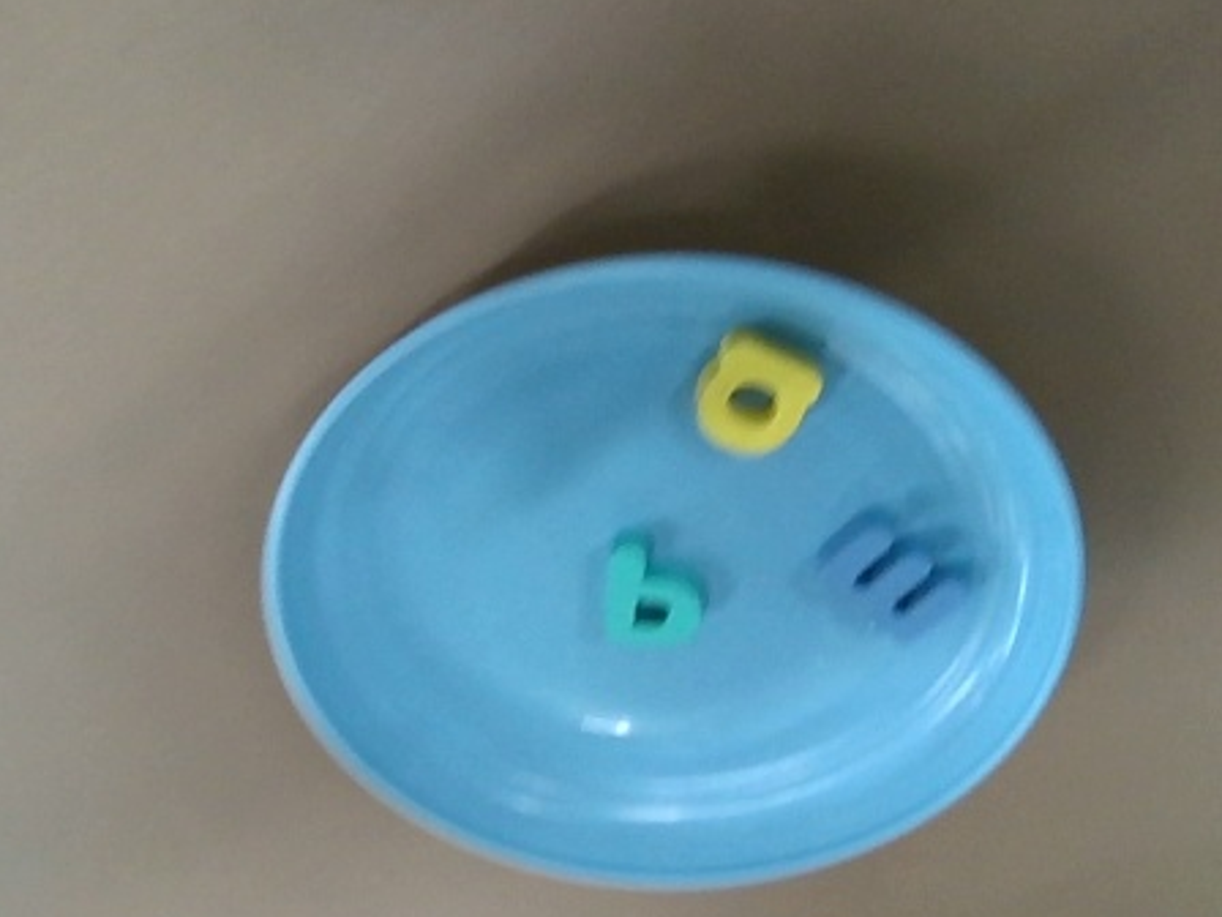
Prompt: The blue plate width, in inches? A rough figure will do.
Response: about 7 inches

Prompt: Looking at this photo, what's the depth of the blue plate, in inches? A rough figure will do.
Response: about 12 inches

